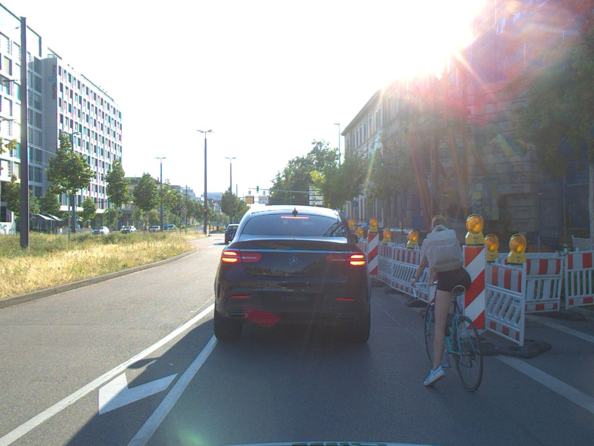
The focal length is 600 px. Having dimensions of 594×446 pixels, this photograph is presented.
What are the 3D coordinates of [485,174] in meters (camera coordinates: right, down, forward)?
(5.01, -1.24, 15.88)

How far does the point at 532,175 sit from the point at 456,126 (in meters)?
2.75

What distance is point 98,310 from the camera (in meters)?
10.2

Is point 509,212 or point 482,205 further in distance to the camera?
point 509,212

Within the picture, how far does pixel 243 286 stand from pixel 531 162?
11.5 meters

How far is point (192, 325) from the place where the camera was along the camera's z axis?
8.94m

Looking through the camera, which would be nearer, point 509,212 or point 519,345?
point 519,345

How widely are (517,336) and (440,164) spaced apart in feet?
28.7

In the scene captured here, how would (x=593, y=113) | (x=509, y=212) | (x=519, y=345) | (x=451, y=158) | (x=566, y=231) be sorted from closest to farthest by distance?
(x=519, y=345), (x=593, y=113), (x=509, y=212), (x=451, y=158), (x=566, y=231)

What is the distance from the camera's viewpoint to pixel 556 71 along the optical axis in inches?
476

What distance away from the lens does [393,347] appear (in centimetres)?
763

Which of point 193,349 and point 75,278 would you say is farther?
point 75,278

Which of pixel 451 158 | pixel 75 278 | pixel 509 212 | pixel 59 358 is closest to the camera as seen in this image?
pixel 59 358

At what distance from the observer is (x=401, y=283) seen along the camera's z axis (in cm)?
1289

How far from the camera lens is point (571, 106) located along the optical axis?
11632mm

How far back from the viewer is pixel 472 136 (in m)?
17.0

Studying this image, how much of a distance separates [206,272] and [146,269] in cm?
195

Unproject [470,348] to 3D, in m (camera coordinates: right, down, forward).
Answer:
(1.65, 1.13, 5.65)

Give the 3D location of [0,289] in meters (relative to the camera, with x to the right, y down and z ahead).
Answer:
(-5.59, 1.19, 11.40)

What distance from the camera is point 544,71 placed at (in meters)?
11.7

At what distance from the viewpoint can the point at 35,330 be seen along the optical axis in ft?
27.3

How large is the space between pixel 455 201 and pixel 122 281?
8794 millimetres

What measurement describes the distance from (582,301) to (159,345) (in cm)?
727
